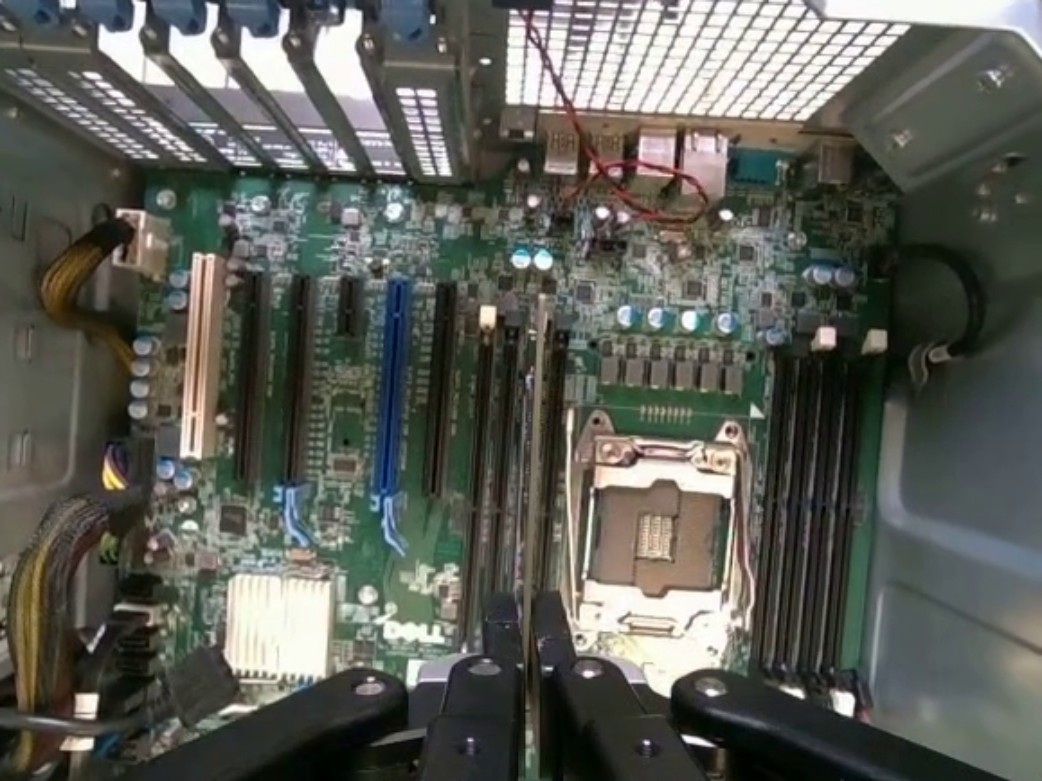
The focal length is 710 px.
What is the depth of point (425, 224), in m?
0.303
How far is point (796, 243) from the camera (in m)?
0.295
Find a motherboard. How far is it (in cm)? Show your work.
Pixel: (416, 403)
Opposite edges: (136, 436), (879, 416)
Span in the image = √((879 − 136)² + (436 − 416)²) = 743 px
Real span ≈ 31.5 cm
Depth = focal length × real span / span in the image = 710 × 31.5 / 743 = 30.1 cm
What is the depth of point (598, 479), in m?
0.293
